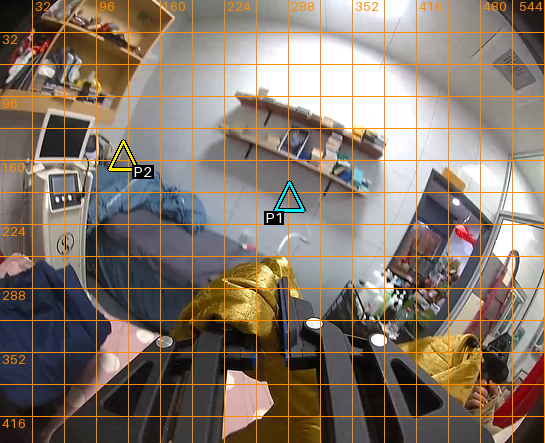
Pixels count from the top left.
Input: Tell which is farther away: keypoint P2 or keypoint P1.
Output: keypoint P2
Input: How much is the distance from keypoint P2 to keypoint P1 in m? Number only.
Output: 1.85
